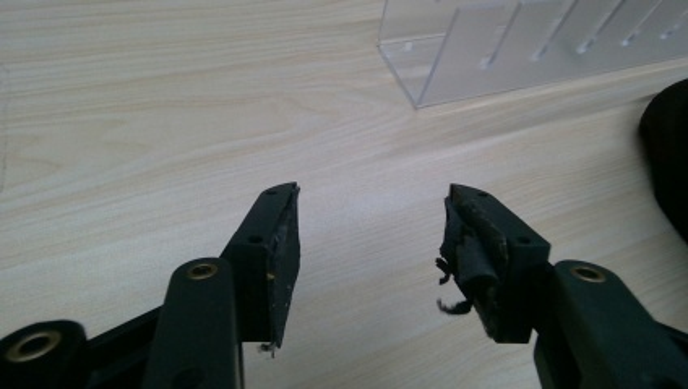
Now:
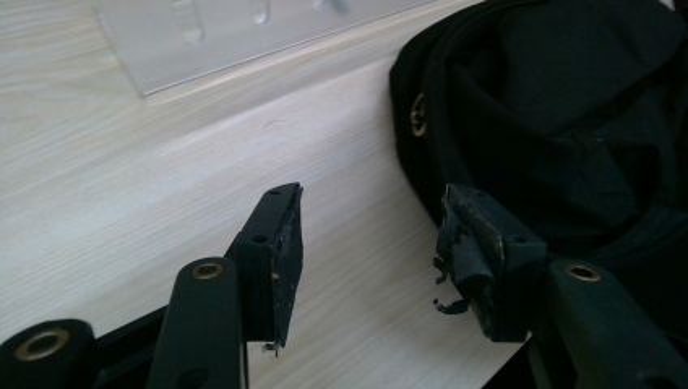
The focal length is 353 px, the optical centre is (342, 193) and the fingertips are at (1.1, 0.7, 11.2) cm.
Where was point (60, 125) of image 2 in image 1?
[355, 121]
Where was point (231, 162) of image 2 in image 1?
[496, 176]
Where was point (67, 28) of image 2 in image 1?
[356, 49]
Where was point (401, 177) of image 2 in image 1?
[663, 220]
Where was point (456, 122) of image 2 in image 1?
out of view
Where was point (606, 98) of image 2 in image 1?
out of view
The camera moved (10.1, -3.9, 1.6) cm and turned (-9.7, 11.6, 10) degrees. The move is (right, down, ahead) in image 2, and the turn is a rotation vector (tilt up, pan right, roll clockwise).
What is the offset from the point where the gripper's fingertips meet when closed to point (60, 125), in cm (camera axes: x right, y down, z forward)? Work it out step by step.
Same point in image 1: (355, 121)
Lens distortion: small
With the camera's turn undone = (355, 121) rotated by (9.7, -11.6, -10) degrees = (263, 59)
Disparity in x = 263 − 60 = 203 px
Pixels from centre = 263 − 342 = -79 px
Depth = (focal length × move right − pixels from centre × move ahead) ÷ disparity = (353 × 10.1 − (-79) × 1.6) ÷ 203 = (3565.3 − (-126.4)) ÷ 203 = 3691.7 ÷ 203 = 18.2 cm
Right of the camera ≈ -14.7 cm
Down from the camera ≈ -3.6 cm
From the fingertips = (right, down, depth) − fingertips = (-14.7, -3.6, 18.2) − (1.1, 0.7, 11.2) = (-15.8, -4.3, 7.0) cm
If I closed now, would that point be between the fingertips? no
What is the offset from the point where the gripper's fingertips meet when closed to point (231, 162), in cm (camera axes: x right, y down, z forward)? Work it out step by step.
Same point in image 1: (496, 176)
Lens distortion: small
With the camera's turn undone = (496, 176) rotated by (9.7, -11.6, -10) degrees = (410, 98)
Disparity in x = 410 − 231 = 179 px
Pixels from centre = 410 − 342 = 68 px
Depth = (focal length × move right − pixels from centre × move ahead) ÷ disparity = (353 × 10.1 − 68 × 1.6) ÷ 179 = (3565.3 − 108.8) ÷ 179 = 3456.5 ÷ 179 = 19.3 cm
Right of the camera = (x − centre x) × depth ÷ focal length = (231 − 342) × 19.3 ÷ 353 = -6.1 cm
Down from the camera = (y − centre y) × depth ÷ focal length = (162 − 193) × 19.3 ÷ 353 = -1.7 cm
From the fingertips = (right, down, depth) − fingertips = (-6.1, -1.7, 19.3) − (1.1, 0.7, 11.2) = (-7.2, -2.4, 8.1) cm
If I closed now, would that point be between the fingertips? no
